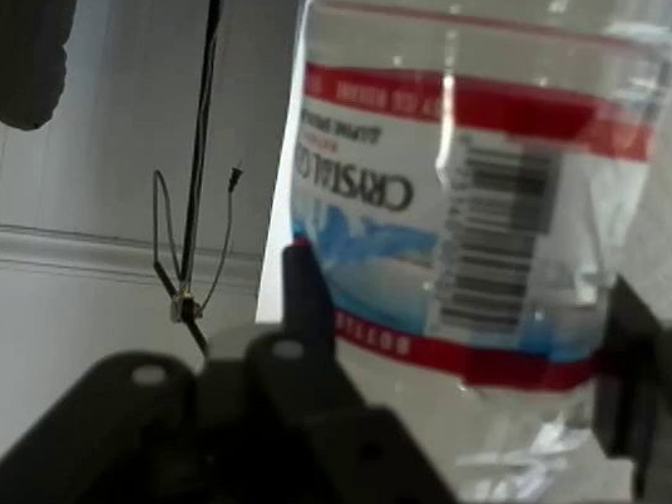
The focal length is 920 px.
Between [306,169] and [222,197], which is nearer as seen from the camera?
[306,169]

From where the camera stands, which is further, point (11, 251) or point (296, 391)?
point (11, 251)

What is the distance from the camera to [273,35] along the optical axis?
1.770m

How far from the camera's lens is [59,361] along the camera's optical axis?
6.076ft

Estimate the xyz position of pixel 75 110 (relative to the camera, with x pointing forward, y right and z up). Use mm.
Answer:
(1750, -508, 275)

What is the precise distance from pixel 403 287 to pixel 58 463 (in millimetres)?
55

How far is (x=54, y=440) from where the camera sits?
0.102 meters

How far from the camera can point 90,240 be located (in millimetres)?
1821

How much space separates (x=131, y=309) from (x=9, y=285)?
0.805 ft

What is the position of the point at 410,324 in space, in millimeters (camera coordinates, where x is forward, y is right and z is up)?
(134, 11, -10)

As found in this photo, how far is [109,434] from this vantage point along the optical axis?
0.338 feet

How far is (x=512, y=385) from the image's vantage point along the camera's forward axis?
136mm

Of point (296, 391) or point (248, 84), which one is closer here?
point (296, 391)

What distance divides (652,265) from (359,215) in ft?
0.409

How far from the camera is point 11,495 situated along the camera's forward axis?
9.3 centimetres

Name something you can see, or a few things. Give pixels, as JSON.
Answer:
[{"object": "clear plastic water bottle", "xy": [477, 38]}]

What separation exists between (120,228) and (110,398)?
1772mm

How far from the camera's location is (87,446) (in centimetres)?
10.1
